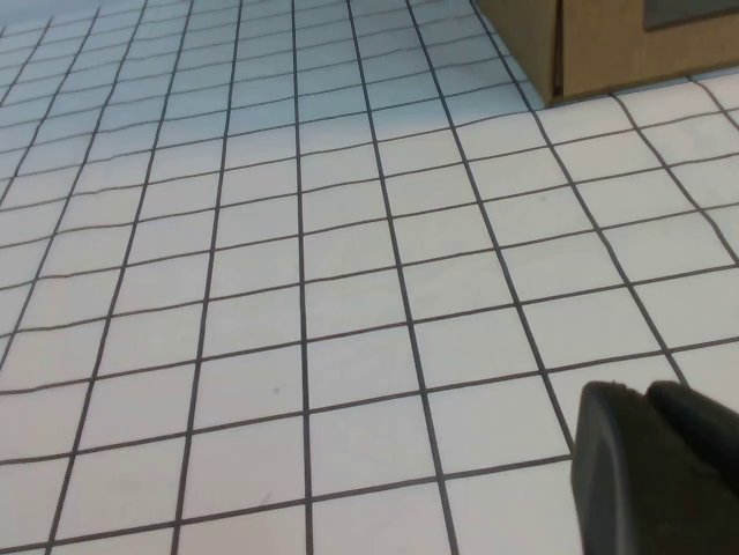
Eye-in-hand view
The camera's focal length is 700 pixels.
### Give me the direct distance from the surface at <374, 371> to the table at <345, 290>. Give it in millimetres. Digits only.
51

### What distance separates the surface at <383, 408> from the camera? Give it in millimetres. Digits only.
266

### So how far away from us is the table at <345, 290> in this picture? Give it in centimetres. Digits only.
31.8

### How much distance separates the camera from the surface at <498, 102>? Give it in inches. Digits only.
16.5

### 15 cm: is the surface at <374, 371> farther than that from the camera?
yep

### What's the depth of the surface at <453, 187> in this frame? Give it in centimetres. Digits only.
36.3

